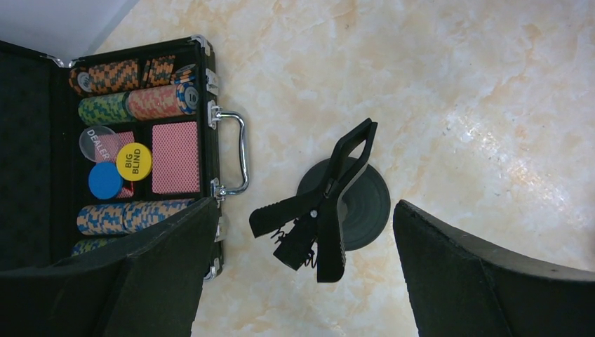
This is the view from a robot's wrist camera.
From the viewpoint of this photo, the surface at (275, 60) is 391 millimetres away.
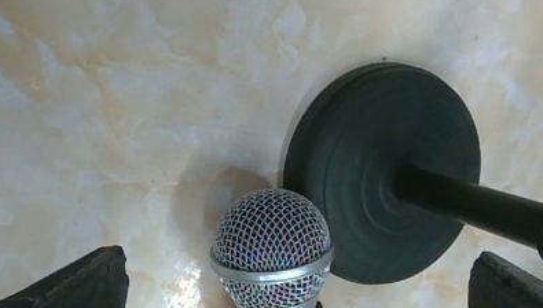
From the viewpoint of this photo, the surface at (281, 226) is 231 millimetres away.
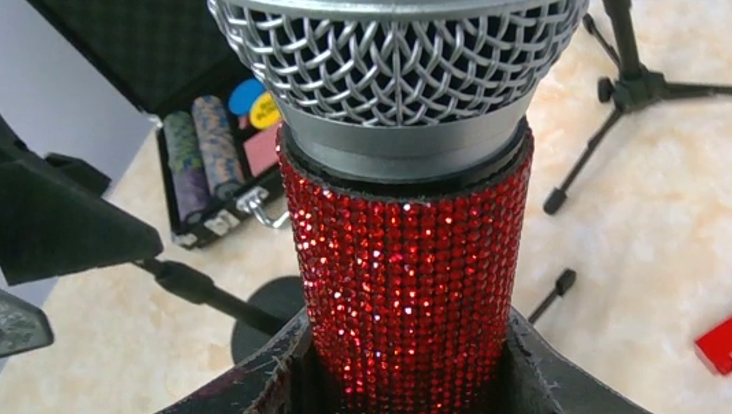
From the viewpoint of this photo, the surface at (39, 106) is 805 millimetres away.
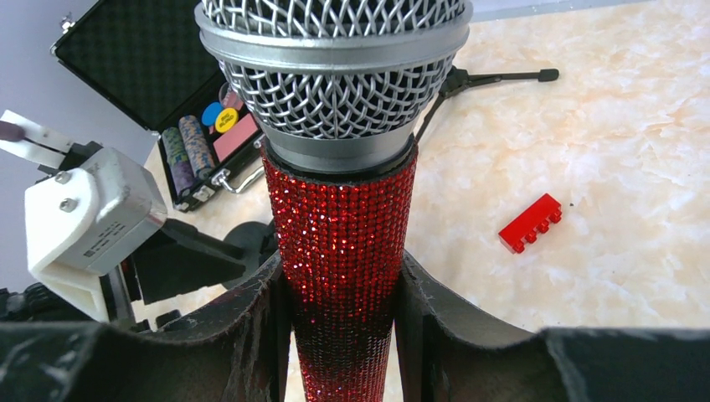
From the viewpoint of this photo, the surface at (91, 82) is 642 millimetres away.
